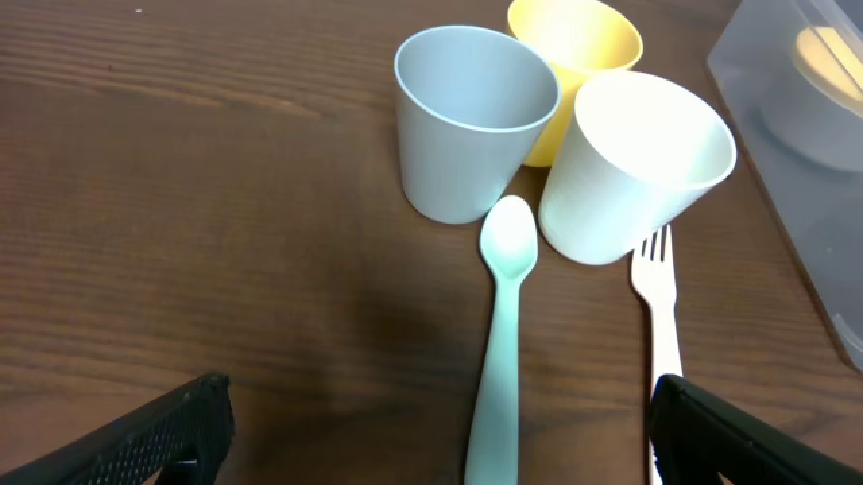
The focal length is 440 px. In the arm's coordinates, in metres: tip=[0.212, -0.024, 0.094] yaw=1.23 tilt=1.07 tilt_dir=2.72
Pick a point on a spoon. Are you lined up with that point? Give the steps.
Spoon: at (507, 236)
Where the gripper would land, going straight down: (393, 466)
Gap right in the image ≈ 0.055 m
Gap up in the image ≈ 0.116 m
Image right, in the arm's axes = (cos(yaw), sin(yaw)) = (cos(1.23), sin(1.23)) = (0.334, 0.942)
Image up, in the arm's axes = (-sin(yaw), cos(yaw)) = (-0.942, 0.334)
Move = gap right × image right + gap up × image up = 0.055 × (0.334, 0.942) + 0.116 × (-0.942, 0.334) = (-0.091, 0.091) m
Target = tip + move = (0.212, -0.024) + (-0.091, 0.091) = (0.121, 0.067) m
Distance to move = √((-0.091)² + 0.091²) = 0.129 m
Lined up (within 0.02 m)? 0.129 ≥ 0.02, so no
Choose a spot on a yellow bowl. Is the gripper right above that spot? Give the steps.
Yellow bowl: at (576, 31)
Where the gripper would land, going straight down: (393, 466)
Gap right in the image ≈ 0.091 m
Gap up in the image ≈ 0.229 m
Image right, in the arm's axes = (cos(yaw), sin(yaw)) = (cos(1.23), sin(1.23)) = (0.334, 0.942)
Image up, in the arm's axes = (-sin(yaw), cos(yaw)) = (-0.942, 0.334)
Move = gap right × image right + gap up × image up = 0.091 × (0.334, 0.942) + 0.229 × (-0.942, 0.334) = (-0.185, 0.162) m
Target = tip + move = (0.212, -0.024) + (-0.185, 0.162) = (0.027, 0.138) m
Distance to move = √((-0.185)² + 0.162²) = 0.246 m
Lined up (within 0.02 m)? 0.246 ≥ 0.02, so no
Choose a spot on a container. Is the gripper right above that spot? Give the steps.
Container: at (786, 54)
Where the gripper would land, going straight down: (393, 466)
Gap right in the image ≈ 0.242 m
Gap up in the image ≈ 0.244 m
Image right, in the arm's axes = (cos(yaw), sin(yaw)) = (cos(1.23), sin(1.23)) = (0.334, 0.942)
Image up, in the arm's axes = (-sin(yaw), cos(yaw)) = (-0.942, 0.334)
Move = gap right × image right + gap up × image up = 0.242 × (0.334, 0.942) + 0.244 × (-0.942, 0.334) = (-0.149, 0.309) m
Target = tip + move = (0.212, -0.024) + (-0.149, 0.309) = (0.063, 0.285) m
Distance to move = √((-0.149)² + 0.309²) = 0.343 m
Lined up (within 0.02 m)? 0.343 ≥ 0.02, so no
